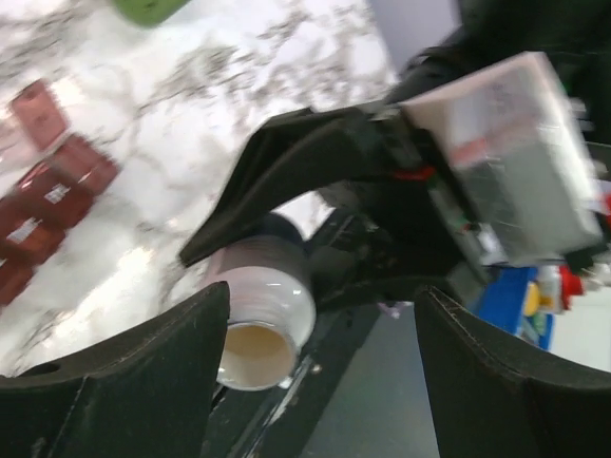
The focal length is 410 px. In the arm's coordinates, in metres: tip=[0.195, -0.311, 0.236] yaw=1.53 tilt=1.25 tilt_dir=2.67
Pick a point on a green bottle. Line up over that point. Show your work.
Green bottle: at (147, 2)
Where the gripper would land: (276, 293)
Offset right in the picture ≈ 0.011 m (measured parallel to the ground, though from here the point appears left of the landing spot)
Offset up in the picture ≈ 0.219 m
Picture right, in the arm's axes = (cos(yaw), sin(yaw)) = (cos(1.53), sin(1.53)) = (0.041, 0.999)
Picture up, in the arm's axes = (-sin(yaw), cos(yaw)) = (-0.999, 0.041)
Move = offset right × picture right + offset up × picture up = 0.011 × (0.041, 0.999) + 0.219 × (-0.999, 0.041) = (-0.218, 0.020) m
Target = tip + move = (0.195, -0.311) + (-0.218, 0.020) = (-0.023, -0.291) m
Length of the move = √((-0.218)² + 0.020²) = 0.219 m
Lined up before moving (within 0.02 m)? 0.219 ≥ 0.02, so no
